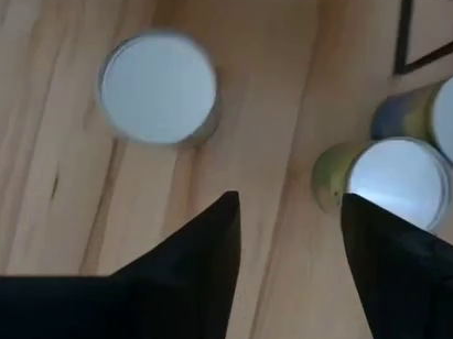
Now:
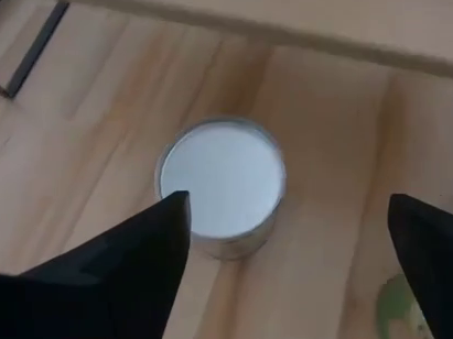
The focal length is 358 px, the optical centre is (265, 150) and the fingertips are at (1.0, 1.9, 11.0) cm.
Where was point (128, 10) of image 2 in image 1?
out of view
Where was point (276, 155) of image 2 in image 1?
[208, 62]
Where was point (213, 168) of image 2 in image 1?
[151, 81]
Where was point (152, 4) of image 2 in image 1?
out of view
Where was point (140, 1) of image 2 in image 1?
out of view
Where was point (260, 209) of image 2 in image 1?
[201, 111]
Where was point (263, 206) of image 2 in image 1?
[203, 108]
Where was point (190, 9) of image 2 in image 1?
out of view
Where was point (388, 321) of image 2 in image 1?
[318, 187]
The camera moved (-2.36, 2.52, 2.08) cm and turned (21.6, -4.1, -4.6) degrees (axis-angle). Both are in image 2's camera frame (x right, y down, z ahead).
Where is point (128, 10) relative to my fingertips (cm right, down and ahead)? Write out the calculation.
In image 1: out of view, so can't triangulate
Depth by eye ≈ 17.4 cm
Right of the camera = (x - centre x) × depth / focal length = (128 - 265) × 17.4 / 358 = -6.7 cm
Down from the camera = (y - centre y) × depth / focal length = (10 - 150) × 17.4 / 358 = -6.8 cm
Offset = (right, down, depth) - fingertips = (-6.7, -6.8, 17.4) - (1.0, 1.9, 11.0) = (-7.7, -8.7, 6.4) cm
Would closing now pinch that exact spot? no
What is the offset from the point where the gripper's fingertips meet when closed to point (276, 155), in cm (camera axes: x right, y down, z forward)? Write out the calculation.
In image 1: (208, 62)
Lens distortion: small
With the camera's turn undone = (208, 62) rotated by (-21.6, 4.1, 4.6) degrees = (237, 196)
Parallax in y = 196 - 155 = 41 px
Pixels from centre = 196 - 150 = 46 px
Depth = (focal length × move down - pixels from centre × move ahead) / parallax = (358 × 2.52 - 46 × 2.08) / 41 = (902.16 - 95.68) / 41 = 806.48 / 41 = 19.7 cm
Right of the camera = (x - centre x) × depth / focal length = (276 - 265) × 19.7 / 358 = 0.6 cm
Down from the camera = (y - centre y) × depth / focal length = (155 - 150) × 19.7 / 358 = 0.3 cm
Offset = (right, down, depth) - fingertips = (0.6, 0.3, 19.7) - (1.0, 1.9, 11.0) = (-0.4, -1.6, 8.7) cm
Would closing now pinch that exact spot? no
